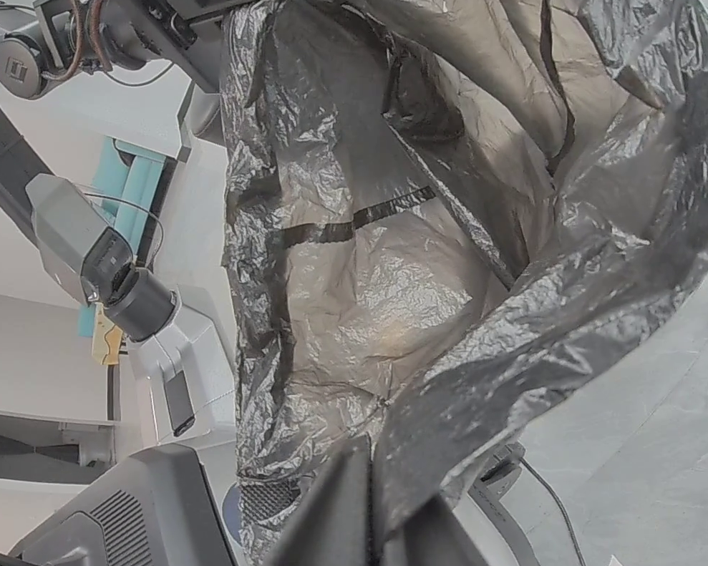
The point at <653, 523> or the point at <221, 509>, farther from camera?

point at <653, 523>

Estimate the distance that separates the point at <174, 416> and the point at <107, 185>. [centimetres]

437.6

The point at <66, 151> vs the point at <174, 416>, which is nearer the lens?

point at <174, 416>

